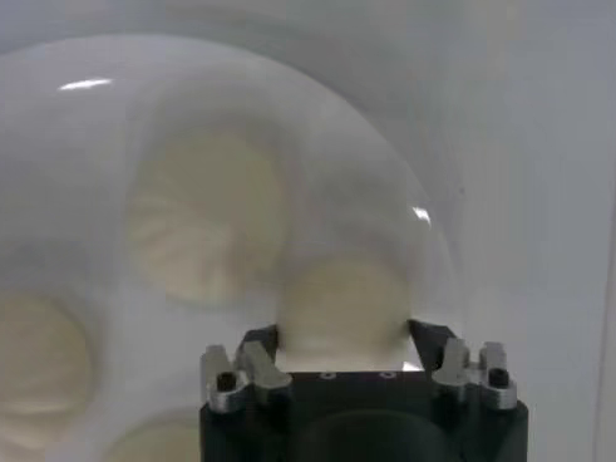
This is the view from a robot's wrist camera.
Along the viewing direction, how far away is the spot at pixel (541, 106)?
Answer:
About 0.283 m
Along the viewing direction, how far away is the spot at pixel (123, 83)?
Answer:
About 0.190 m
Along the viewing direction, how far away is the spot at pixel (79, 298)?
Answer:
About 0.205 m
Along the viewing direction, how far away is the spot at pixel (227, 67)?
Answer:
About 0.198 m
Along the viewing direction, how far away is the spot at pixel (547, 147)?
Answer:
About 0.286 m
